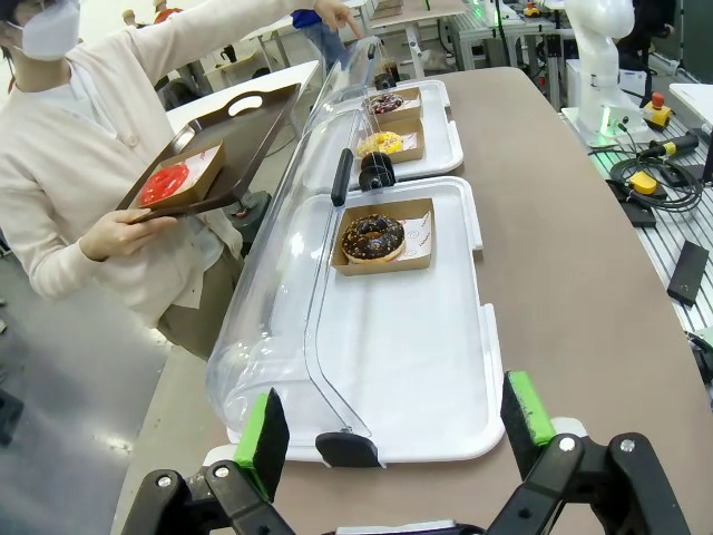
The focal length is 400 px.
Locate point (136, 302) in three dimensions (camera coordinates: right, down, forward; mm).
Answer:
(-400, 54, 666)

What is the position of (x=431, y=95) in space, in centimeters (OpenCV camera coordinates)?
(18.8, -43.7, 91.8)

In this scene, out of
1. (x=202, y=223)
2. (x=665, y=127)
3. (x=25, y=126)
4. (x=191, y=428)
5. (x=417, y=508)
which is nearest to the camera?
(x=417, y=508)

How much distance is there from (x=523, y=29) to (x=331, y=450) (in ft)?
7.864

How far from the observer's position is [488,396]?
38.2 centimetres

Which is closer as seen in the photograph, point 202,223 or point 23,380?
point 202,223

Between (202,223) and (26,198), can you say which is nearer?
(26,198)

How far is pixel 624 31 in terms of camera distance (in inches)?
26.01

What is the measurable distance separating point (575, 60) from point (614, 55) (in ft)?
5.050

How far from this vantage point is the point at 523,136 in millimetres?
729

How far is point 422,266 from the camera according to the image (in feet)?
1.787

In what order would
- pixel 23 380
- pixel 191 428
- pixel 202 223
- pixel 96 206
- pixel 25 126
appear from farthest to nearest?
pixel 23 380 → pixel 191 428 → pixel 202 223 → pixel 96 206 → pixel 25 126

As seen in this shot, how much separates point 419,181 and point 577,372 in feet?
1.309

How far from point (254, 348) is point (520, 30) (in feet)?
7.809

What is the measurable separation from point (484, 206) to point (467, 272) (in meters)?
0.150

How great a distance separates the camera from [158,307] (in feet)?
2.307

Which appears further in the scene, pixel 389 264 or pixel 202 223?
pixel 202 223

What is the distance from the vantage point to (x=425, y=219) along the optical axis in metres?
0.603

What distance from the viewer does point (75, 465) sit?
1468 mm

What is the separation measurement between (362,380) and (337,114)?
36.6 cm

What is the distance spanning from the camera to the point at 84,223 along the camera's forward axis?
569mm

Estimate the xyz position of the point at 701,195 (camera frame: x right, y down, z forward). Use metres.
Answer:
(0.758, -0.170, 0.639)

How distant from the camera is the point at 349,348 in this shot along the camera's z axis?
19.24 inches
